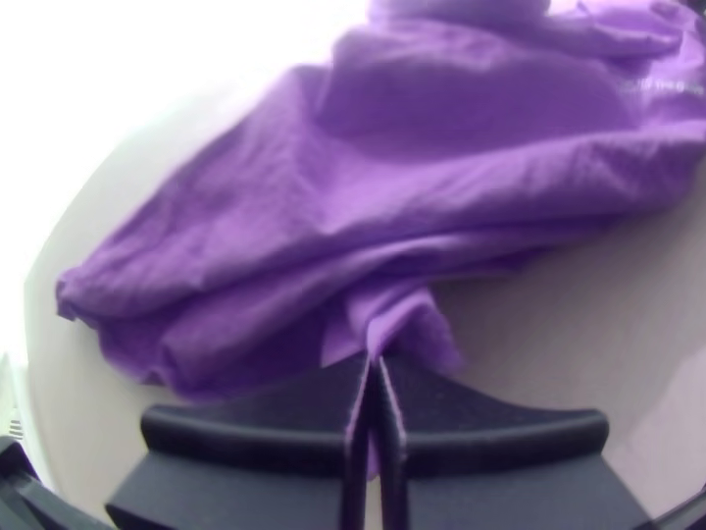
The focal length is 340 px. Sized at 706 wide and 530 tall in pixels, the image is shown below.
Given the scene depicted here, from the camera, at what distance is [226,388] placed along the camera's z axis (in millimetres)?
162

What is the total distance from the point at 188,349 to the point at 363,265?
102mm

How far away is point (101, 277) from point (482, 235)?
0.726 ft

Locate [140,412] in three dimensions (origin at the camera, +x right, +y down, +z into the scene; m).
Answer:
(-0.156, 0.105, 0.193)

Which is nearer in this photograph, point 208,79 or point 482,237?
point 482,237

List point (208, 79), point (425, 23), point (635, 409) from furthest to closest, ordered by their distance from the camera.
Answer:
1. point (208, 79)
2. point (425, 23)
3. point (635, 409)

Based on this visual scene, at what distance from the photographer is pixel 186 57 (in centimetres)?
37.4

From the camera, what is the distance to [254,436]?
38 millimetres

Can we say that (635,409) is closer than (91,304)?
Yes

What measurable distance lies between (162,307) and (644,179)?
264 mm

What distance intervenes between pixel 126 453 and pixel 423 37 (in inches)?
13.53

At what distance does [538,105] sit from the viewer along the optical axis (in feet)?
0.47

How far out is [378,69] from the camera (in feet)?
0.50

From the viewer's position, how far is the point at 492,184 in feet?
0.41

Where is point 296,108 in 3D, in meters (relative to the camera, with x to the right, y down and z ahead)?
(-0.030, -0.082, 0.163)

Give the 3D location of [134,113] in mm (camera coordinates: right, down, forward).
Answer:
(-297, -204, 354)

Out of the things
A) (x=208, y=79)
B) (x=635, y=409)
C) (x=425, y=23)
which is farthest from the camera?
(x=208, y=79)

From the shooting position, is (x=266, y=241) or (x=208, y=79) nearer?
(x=266, y=241)

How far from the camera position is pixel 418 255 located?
0.418ft

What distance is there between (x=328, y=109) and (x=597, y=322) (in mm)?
180

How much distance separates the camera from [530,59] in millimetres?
143

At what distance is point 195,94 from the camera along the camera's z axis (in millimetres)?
314

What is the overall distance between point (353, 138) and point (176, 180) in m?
0.11
